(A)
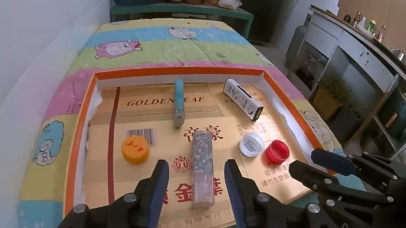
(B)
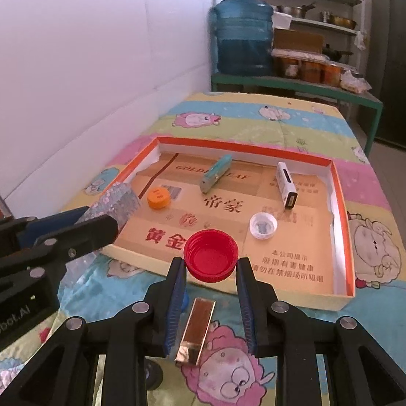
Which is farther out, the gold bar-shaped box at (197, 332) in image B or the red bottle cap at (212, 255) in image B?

The gold bar-shaped box.

